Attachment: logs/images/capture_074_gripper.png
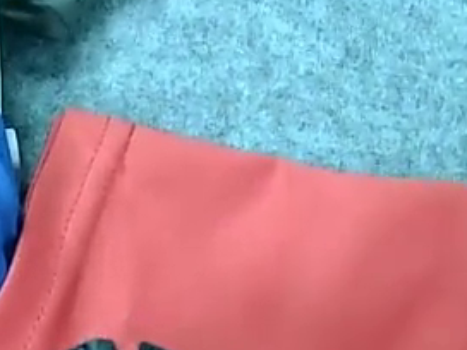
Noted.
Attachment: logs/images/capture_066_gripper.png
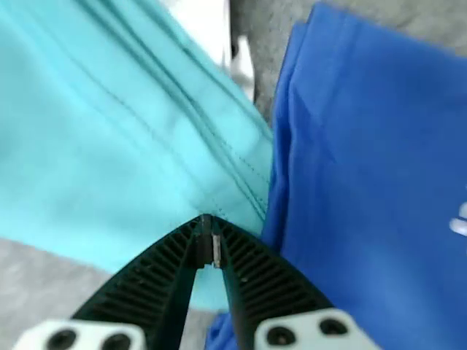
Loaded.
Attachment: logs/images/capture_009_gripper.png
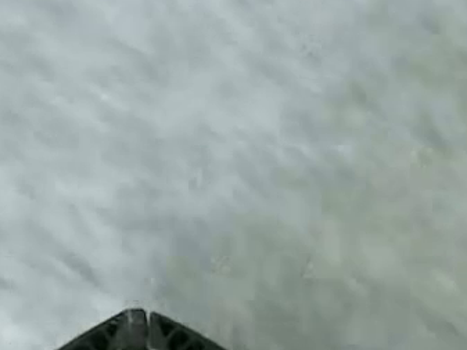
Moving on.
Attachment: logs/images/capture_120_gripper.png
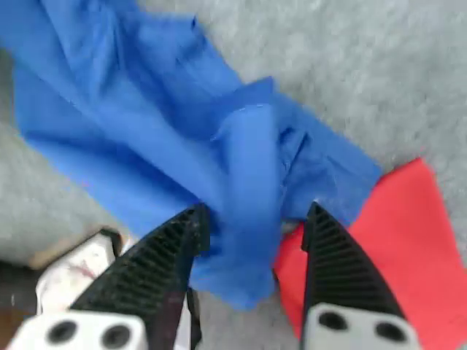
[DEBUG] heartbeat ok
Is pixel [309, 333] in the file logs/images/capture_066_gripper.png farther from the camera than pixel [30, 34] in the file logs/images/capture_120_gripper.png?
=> No.
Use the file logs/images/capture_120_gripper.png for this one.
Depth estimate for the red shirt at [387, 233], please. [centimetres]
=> 24.1
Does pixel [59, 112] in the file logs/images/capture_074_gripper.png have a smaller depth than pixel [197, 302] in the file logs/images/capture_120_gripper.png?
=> Yes.
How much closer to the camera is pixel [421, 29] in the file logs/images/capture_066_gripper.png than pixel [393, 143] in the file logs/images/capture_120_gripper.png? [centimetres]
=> 11.9
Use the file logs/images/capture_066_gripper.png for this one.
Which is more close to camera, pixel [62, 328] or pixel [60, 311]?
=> pixel [62, 328]
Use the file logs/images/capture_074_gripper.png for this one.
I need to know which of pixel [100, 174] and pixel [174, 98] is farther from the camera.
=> pixel [174, 98]
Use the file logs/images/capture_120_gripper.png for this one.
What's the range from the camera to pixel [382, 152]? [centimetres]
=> 23.6
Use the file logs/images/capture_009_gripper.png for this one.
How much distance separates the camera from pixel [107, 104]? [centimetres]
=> 12.5
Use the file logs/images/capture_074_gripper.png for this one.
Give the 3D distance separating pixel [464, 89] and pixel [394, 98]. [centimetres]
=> 2.2
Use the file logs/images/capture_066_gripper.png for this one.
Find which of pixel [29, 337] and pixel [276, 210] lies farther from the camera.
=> pixel [276, 210]
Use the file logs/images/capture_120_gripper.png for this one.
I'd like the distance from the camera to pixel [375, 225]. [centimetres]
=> 23.8
